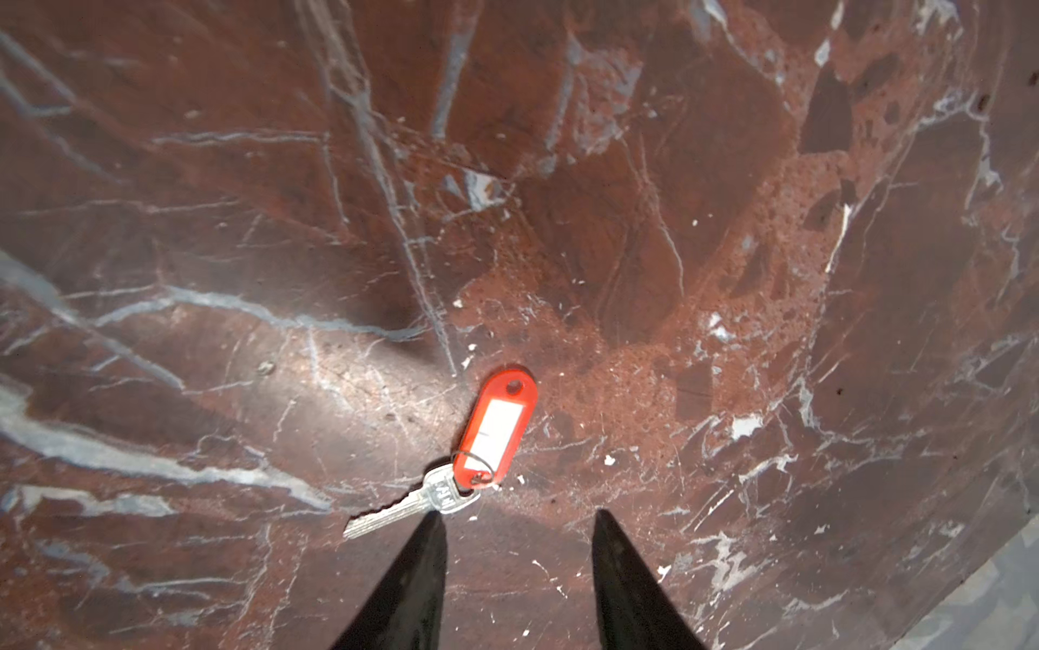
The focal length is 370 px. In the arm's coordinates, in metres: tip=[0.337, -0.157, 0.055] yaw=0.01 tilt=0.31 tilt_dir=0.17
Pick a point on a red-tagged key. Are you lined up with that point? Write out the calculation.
Red-tagged key: pixel (506, 402)
Going straight down, the gripper lands at: (477, 422)
Gap right in the picture ~ 0.012 m
Gap up in the picture ~ 0.006 m
Picture right, in the arm's axes = (cos(yaw), sin(yaw)) = (cos(0.01), sin(0.01)) = (1.000, 0.010)
Picture up, in the arm's axes = (-sin(yaw), cos(yaw)) = (-0.010, 1.000)
Move = gap right * picture right + gap up * picture up = 0.012 * (1.000, 0.010) + 0.006 * (-0.010, 1.000) = (0.012, 0.006) m
Goal = tip + move = (0.337, -0.157) + (0.012, 0.006) = (0.349, -0.151) m
Distance to move = sqrt(0.012**2 + 0.006**2) = 0.013 m
Lined up (within 0.02 m)? 0.013 < 0.02, so yes
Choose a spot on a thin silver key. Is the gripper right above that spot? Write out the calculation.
Thin silver key: pixel (438, 495)
Going straight down, the gripper lands at: (477, 422)
Gap right in the picture ~ -0.015 m
Gap up in the picture ~ -0.031 m
Picture right, in the arm's axes = (cos(yaw), sin(yaw)) = (cos(0.01), sin(0.01)) = (1.000, 0.010)
Picture up, in the arm's axes = (-sin(yaw), cos(yaw)) = (-0.010, 1.000)
Move = gap right * picture right + gap up * picture up = -0.015 * (1.000, 0.010) + (-0.031) * (-0.010, 1.000) = (-0.015, -0.031) m
Goal = tip + move = (0.337, -0.157) + (-0.015, -0.031) = (0.322, -0.188) m
Distance to move = sqrt((-0.015)**2 + (-0.031)**2) = 0.034 m
Lined up (within 0.02 m)? 0.034 >= 0.02, so no
